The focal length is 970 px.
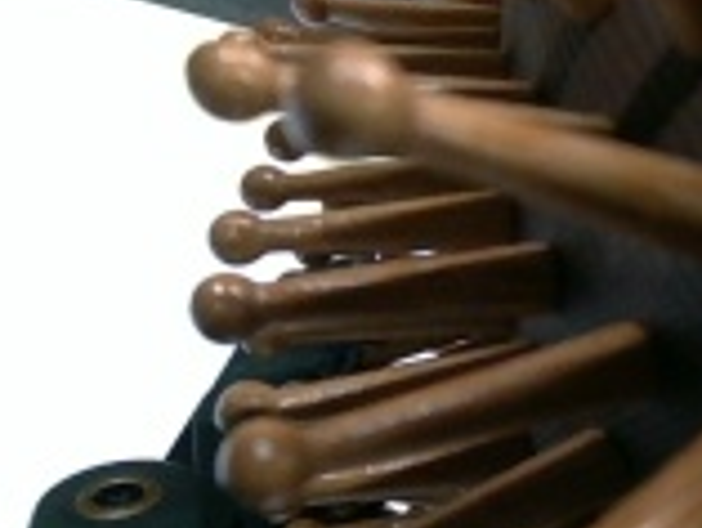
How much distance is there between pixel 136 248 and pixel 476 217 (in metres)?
0.200

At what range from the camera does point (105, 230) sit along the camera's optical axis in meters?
0.276

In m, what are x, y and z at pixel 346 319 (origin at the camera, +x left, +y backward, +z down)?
(0.000, -0.081, 0.005)

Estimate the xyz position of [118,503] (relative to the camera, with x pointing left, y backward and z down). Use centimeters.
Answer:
(2.0, -9.0, 2.2)

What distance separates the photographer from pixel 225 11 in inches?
52.84

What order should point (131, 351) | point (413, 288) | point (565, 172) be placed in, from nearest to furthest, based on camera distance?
point (565, 172) < point (413, 288) < point (131, 351)

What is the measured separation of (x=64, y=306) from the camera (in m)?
0.258

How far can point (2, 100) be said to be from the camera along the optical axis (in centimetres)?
30.3

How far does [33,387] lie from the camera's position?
0.792 ft

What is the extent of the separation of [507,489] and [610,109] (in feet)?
0.098

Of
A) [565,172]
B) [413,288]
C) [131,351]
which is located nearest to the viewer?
[565,172]

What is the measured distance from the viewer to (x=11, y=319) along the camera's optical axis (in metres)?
0.250

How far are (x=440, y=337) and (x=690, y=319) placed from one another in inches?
0.99

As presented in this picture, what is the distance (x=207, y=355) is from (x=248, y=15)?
114.9 centimetres

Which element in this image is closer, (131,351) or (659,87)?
(659,87)

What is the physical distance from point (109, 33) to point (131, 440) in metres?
0.156

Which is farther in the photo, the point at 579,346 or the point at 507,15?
the point at 507,15

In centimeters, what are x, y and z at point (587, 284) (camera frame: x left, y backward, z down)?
(-1.9, -7.7, 0.2)

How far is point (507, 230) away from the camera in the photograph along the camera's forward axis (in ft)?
0.285

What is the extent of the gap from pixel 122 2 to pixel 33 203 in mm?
111

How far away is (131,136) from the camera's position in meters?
0.309

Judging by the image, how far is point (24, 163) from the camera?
28.3 centimetres
